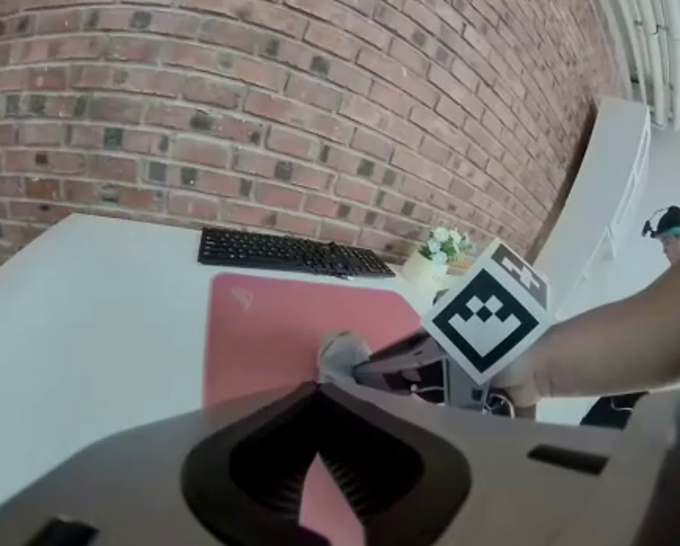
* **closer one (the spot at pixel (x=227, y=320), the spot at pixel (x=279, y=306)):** the spot at pixel (x=227, y=320)
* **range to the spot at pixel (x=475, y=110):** 57 cm
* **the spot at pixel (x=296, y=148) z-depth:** 46 cm
